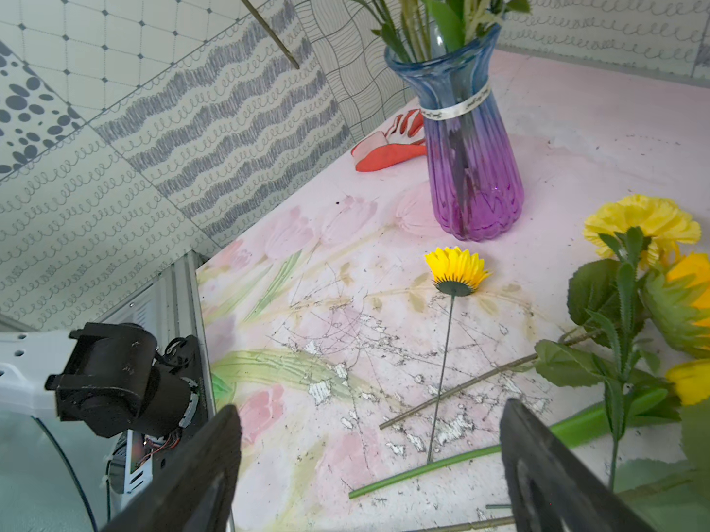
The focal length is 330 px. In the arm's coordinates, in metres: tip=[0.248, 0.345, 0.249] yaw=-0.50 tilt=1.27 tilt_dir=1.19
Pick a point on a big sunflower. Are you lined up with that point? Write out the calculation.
Big sunflower: pixel (689, 300)
Where the gripper would land if lowered straight down: (474, 522)
Gap right in the image: about 0.181 m
Gap up in the image: about 0.103 m
Image right, in the arm's axes = (cos(yaw), sin(yaw)) = (cos(-0.50), sin(-0.50)) = (0.878, -0.479)
Image up, in the arm's axes = (-sin(yaw), cos(yaw)) = (0.479, 0.878)
Move = gap right * image right + gap up * image up = 0.181 * (0.878, -0.479) + 0.103 * (0.479, 0.878) = (0.208, 0.004) m
Goal = tip + move = (0.248, 0.345) + (0.208, 0.004) = (0.456, 0.349) m
Distance to move = sqrt(0.208^2 + 0.004^2) = 0.208 m
Lined up (within 0.02 m)? 0.208 >= 0.02, so no
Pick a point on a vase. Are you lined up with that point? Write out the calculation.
Vase: pixel (475, 183)
Where the gripper would land if lowered straight down: (474, 522)
Gap right in the image: about 0.066 m
Gap up in the image: about 0.239 m
Image right, in the arm's axes = (cos(yaw), sin(yaw)) = (cos(-0.50), sin(-0.50)) = (0.878, -0.479)
Image up, in the arm's axes = (-sin(yaw), cos(yaw)) = (0.479, 0.878)
Move = gap right * image right + gap up * image up = 0.066 * (0.878, -0.479) + 0.239 * (0.479, 0.878) = (0.172, 0.178) m
Goal = tip + move = (0.248, 0.345) + (0.172, 0.178) = (0.420, 0.523) m
Distance to move = sqrt(0.172^2 + 0.178^2) = 0.248 m
Lined up (within 0.02 m)? 0.248 >= 0.02, so no
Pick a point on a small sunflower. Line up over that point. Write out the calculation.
Small sunflower: pixel (456, 268)
Where the gripper would land if lowered straight down: (474, 522)
Gap right in the image: about 0.029 m, after correcting for the viewing angle (in raw pixels, the point is left of the landing spot)
Gap up in the image: about 0.185 m
Image right, in the arm's axes = (cos(yaw), sin(yaw)) = (cos(-0.50), sin(-0.50)) = (0.878, -0.479)
Image up, in the arm's axes = (-sin(yaw), cos(yaw)) = (0.479, 0.878)
Move = gap right * image right + gap up * image up = 0.029 * (0.878, -0.479) + 0.185 * (0.479, 0.878) = (0.114, 0.149) m
Goal = tip + move = (0.248, 0.345) + (0.114, 0.149) = (0.362, 0.494) m
Distance to move = sqrt(0.114^2 + 0.149^2) = 0.188 m
Lined up already (within 0.02 m)? 0.188 >= 0.02, so no
